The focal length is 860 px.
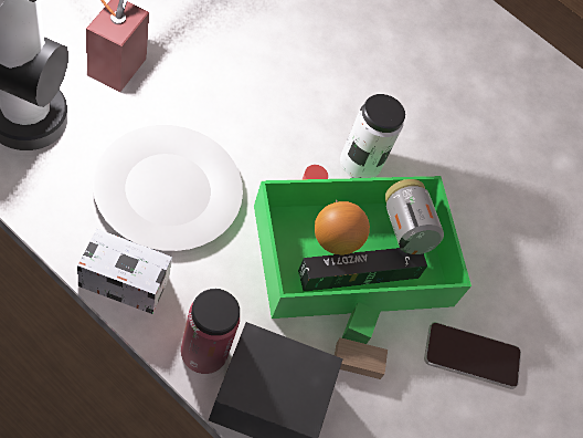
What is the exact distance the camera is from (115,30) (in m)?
1.369

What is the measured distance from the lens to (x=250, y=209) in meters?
1.387

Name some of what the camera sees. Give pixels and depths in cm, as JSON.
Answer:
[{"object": "jar", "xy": [413, 217], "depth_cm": 130.6}, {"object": "phone", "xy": [473, 355], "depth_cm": 132.1}, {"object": "box", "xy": [360, 269], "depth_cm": 131.5}, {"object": "plate", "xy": [167, 187], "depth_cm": 137.3}]

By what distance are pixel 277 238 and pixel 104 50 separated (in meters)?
0.410

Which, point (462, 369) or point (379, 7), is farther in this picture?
point (379, 7)

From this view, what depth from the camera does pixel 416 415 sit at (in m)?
1.261

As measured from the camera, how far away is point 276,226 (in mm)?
1377

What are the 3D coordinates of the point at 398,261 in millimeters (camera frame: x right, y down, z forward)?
(166, 66, 1335)

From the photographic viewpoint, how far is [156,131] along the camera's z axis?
141.3 cm

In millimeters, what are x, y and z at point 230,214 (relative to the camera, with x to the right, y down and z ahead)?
(-97, -8, 1359)

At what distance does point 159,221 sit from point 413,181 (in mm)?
404

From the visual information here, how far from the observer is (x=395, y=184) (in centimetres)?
135.8

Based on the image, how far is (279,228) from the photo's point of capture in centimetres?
137.6

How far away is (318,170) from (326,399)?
406 millimetres

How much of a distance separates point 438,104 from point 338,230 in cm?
43.4

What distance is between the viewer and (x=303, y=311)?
1289 millimetres
